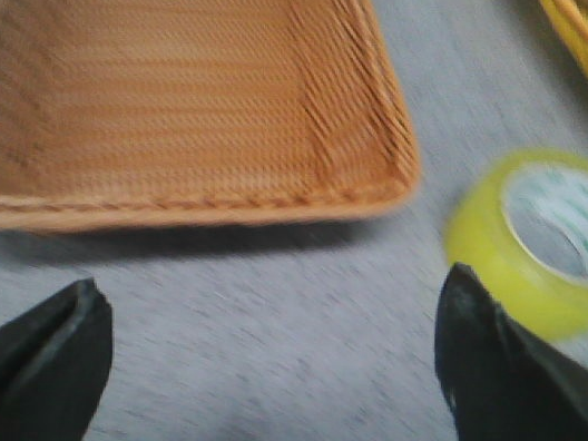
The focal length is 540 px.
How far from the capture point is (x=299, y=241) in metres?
0.324

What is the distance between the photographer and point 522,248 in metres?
0.288

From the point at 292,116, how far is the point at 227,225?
0.093 metres

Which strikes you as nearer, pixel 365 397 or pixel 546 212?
pixel 365 397

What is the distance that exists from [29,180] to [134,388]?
0.418 ft

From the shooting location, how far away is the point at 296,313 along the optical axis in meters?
0.300

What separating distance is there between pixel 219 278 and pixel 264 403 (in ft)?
0.231

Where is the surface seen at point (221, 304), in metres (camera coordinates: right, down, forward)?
(-0.039, 0.045, 0.296)

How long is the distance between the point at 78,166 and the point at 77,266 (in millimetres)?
60

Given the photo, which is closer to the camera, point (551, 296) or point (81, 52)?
point (551, 296)

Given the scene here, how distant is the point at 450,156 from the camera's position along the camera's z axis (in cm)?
38.2

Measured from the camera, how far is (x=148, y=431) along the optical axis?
257 mm

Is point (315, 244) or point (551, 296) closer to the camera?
point (551, 296)

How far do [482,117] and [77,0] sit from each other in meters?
0.311

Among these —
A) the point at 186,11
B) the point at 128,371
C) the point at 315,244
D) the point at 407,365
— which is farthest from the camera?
the point at 186,11

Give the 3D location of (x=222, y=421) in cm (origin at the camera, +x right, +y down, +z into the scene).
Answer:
(-3.4, 9.6, 26.4)

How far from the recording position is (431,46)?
44.7cm

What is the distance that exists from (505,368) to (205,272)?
231 millimetres

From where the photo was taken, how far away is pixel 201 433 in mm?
260

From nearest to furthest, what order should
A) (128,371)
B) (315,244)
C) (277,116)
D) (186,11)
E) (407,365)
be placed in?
(128,371)
(407,365)
(315,244)
(277,116)
(186,11)

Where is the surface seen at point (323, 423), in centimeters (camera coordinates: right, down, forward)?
(1.4, 9.9, 27.2)

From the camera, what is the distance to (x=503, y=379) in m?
0.088

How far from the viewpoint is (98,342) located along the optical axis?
99 millimetres
